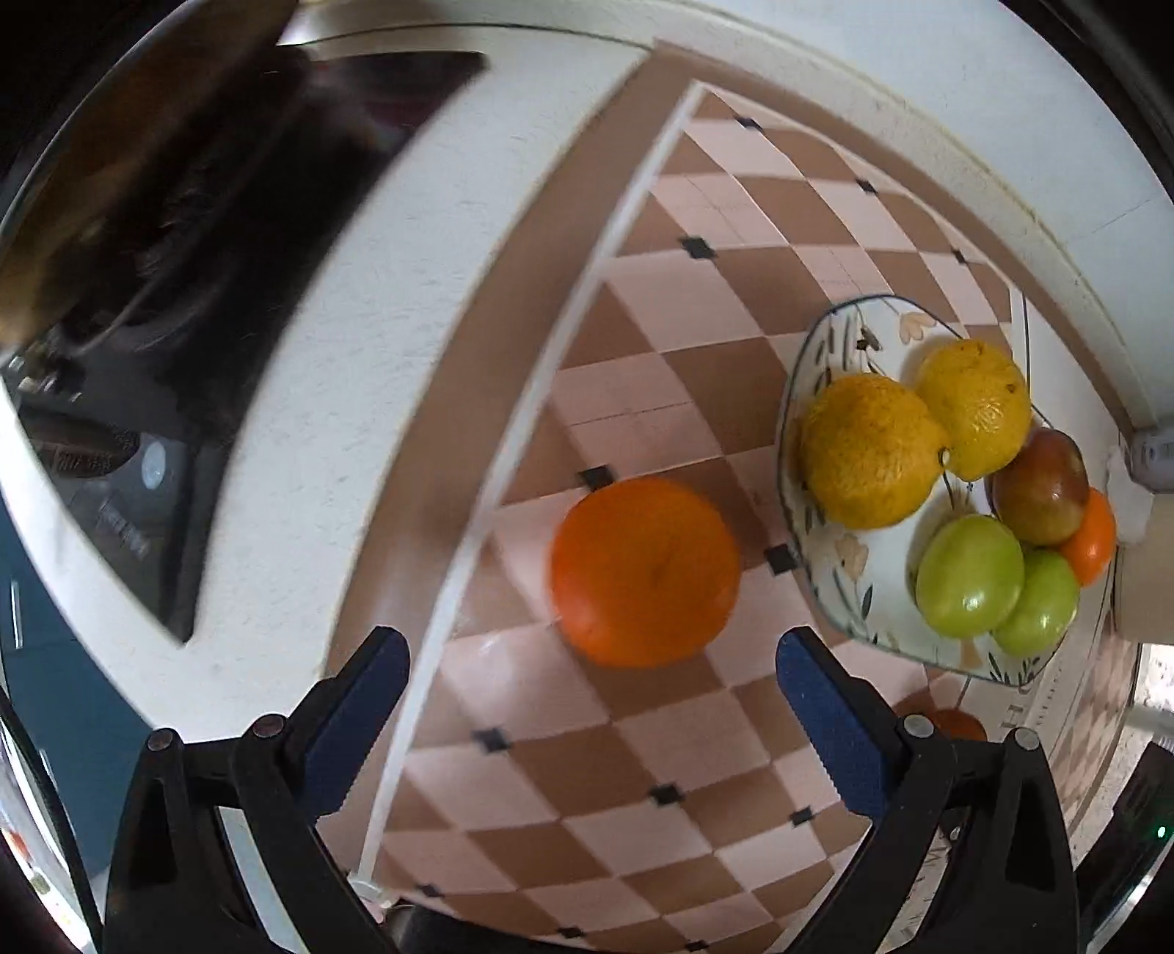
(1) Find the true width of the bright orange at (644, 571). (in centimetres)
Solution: 6.2 cm
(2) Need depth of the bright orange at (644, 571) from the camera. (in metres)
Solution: 0.125 m
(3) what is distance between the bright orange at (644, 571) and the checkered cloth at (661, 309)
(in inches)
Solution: 4.5 in
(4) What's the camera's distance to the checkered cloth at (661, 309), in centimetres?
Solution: 17.7 cm
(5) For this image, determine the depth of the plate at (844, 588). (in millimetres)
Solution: 160 mm
